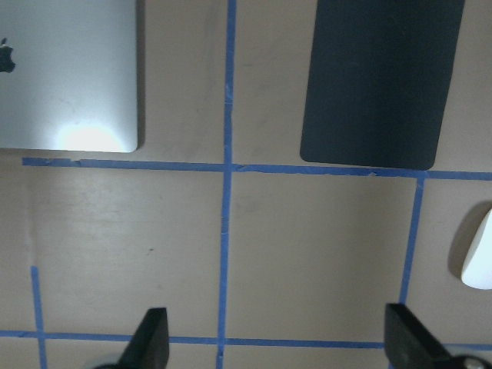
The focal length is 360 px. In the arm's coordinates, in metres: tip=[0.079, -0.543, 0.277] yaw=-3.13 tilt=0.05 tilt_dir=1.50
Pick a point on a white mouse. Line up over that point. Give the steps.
White mouse: at (477, 267)
Spot straight below the gripper: (258, 195)
Error right in the image ≈ 0.277 m
Error up in the image ≈ -0.098 m
Image right, in the arm's axes = (cos(yaw), sin(yaw)) = (cos(-3.13), sin(-3.13)) = (-1.000, -0.012)
Image up, in the arm's axes = (-sin(yaw), cos(yaw)) = (0.012, -1.000)
Move = error right · image right + error up · image up = 0.277 · (-1.000, -0.012) + (-0.098) · (0.012, -1.000) = (-0.278, 0.095) m
Goal = tip + move = (0.079, -0.543) + (-0.278, 0.095) = (-0.199, -0.448) m
Distance to move = √((-0.278)² + 0.095²) = 0.294 m
Lined up before the move (within 0.02 m)? 0.294 ≥ 0.02, so no
